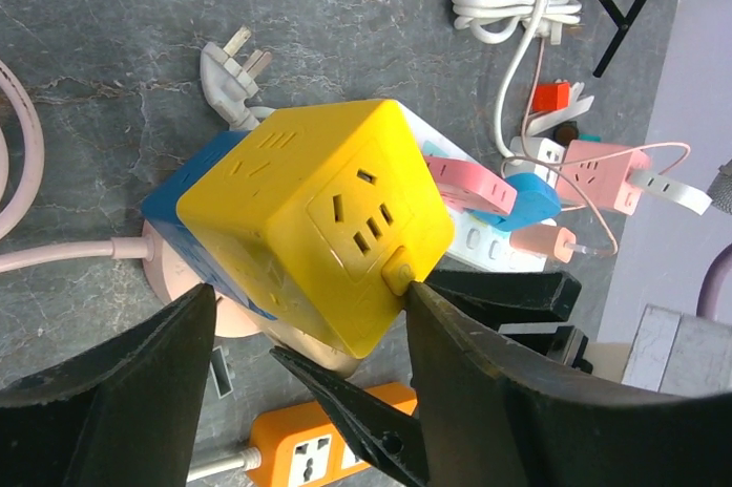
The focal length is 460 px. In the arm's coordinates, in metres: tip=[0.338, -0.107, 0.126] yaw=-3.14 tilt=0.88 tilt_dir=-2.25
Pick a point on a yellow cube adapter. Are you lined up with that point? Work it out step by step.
Yellow cube adapter: at (313, 213)
Going straight down, the gripper lands at: (306, 293)
Gap right in the picture ≈ -0.013 m
Gap up in the picture ≈ 0.031 m
Picture right, in the arm's axes = (cos(yaw), sin(yaw)) = (cos(-3.14), sin(-3.14)) = (-1.000, -0.002)
Picture up, in the arm's axes = (-sin(yaw), cos(yaw)) = (0.002, -1.000)
Move = gap right × picture right + gap up × picture up = -0.013 × (-1.000, -0.002) + 0.031 × (0.002, -1.000) = (0.013, -0.031) m
New position = tip + move = (0.338, -0.107) + (0.013, -0.031) = (0.351, -0.138) m
Length of the move = √(0.013² + (-0.031)²) = 0.034 m
Lined up (within 0.02 m)? 0.034 ≥ 0.02, so no
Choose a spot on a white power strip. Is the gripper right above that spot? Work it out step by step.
White power strip: at (480, 248)
Going straight down, the gripper lands at: (306, 293)
Gap right in the picture ≈ 0.267 m
Gap up in the picture ≈ -0.050 m (measured parallel to the ground, though from here the point appears above the landing spot)
Picture right, in the arm's axes = (cos(yaw), sin(yaw)) = (cos(-3.14), sin(-3.14)) = (-1.000, -0.002)
Picture up, in the arm's axes = (-sin(yaw), cos(yaw)) = (0.002, -1.000)
Move = gap right × picture right + gap up × picture up = 0.267 × (-1.000, -0.002) + (-0.050) × (0.002, -1.000) = (-0.267, 0.049) m
New position = tip + move = (0.338, -0.107) + (-0.267, 0.049) = (0.071, -0.058) m
Length of the move = √((-0.267)² + 0.049²) = 0.271 m
Lined up (within 0.02 m)? 0.271 ≥ 0.02, so no
